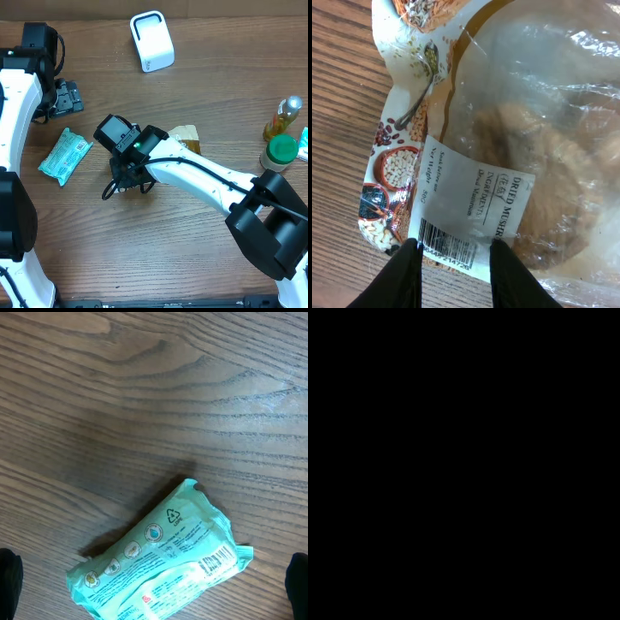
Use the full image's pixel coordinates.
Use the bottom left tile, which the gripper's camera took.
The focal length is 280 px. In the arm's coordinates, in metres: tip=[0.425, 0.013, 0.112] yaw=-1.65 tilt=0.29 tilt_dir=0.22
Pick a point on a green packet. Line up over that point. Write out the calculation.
Green packet: pixel (162, 548)
Where the gripper would land: (163, 484)
Offset right in the image ~ 0.001 m
Offset up in the image ~ -0.038 m
Image right, in the arm's axes = (cos(yaw), sin(yaw)) = (cos(-1.65), sin(-1.65)) = (-0.079, -0.997)
Image up, in the arm's axes = (-sin(yaw), cos(yaw)) = (0.997, -0.079)
Move = offset right * image right + offset up * image up = 0.001 * (-0.079, -0.997) + (-0.038) * (0.997, -0.079) = (-0.038, 0.002) m
Goal = tip + move = (0.425, 0.013) + (-0.038, 0.002) = (0.387, 0.015) m
Distance to move = sqrt((-0.038)**2 + 0.002**2) = 0.038 m
Lined up before the move (within 0.02 m)? 0.038 >= 0.02, so no
